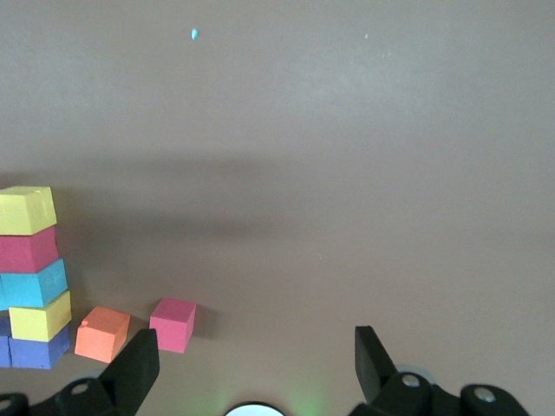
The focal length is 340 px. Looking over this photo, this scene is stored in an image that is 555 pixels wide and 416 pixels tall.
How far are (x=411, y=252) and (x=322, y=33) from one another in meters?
0.37

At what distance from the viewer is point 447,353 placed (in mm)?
605

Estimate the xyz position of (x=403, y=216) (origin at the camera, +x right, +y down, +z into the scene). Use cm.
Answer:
(20.0, 1.1, 53.8)

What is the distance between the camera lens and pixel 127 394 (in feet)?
0.39

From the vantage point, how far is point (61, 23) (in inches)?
18.81

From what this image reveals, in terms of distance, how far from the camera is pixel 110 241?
56.7cm

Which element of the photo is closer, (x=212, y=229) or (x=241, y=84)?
(x=241, y=84)

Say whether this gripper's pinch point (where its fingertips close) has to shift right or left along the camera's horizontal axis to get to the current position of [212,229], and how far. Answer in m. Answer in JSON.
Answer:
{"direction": "left", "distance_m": 0.100}

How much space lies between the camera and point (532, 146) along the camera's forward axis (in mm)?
501

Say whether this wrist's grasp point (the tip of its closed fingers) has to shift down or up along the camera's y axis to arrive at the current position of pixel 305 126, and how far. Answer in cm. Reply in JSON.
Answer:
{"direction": "up", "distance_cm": 18.4}

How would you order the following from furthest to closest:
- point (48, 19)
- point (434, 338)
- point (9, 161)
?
point (434, 338) → point (9, 161) → point (48, 19)

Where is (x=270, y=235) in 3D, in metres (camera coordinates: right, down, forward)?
(-0.015, 0.043, 0.555)

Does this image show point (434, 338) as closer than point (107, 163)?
No

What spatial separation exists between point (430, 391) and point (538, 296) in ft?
2.03

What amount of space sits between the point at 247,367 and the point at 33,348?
365mm

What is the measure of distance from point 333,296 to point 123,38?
521 millimetres

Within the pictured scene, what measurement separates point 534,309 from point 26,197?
842 millimetres

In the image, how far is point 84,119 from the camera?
20.20 inches

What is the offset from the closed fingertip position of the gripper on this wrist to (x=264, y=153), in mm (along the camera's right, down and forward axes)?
(-13, -146, 355)

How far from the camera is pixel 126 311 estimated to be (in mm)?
603

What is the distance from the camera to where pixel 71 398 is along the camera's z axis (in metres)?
0.10

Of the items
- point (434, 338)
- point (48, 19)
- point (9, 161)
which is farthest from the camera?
point (434, 338)

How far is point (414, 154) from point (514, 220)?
199mm

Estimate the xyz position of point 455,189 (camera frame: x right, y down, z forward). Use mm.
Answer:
(276, -31, 523)

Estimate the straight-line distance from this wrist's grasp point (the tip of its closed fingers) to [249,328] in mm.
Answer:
469

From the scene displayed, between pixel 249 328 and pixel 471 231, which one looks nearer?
pixel 471 231

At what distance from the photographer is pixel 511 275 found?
55.8 centimetres
